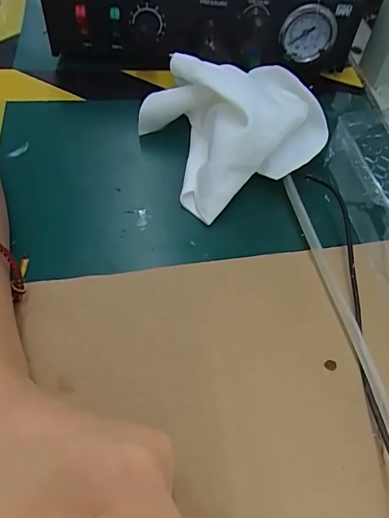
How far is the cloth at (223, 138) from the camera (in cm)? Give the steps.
Edges: (179, 200), (322, 110)
Real size: about 11.2 cm
Size in the image = sqrt((322 - 179)^2 + (200 - 110)^2) = 169 px
Focal length: about 430 px
Depth = focal length * real size / size in the image = 430 * 11.2 / 169 = 28.5 cm
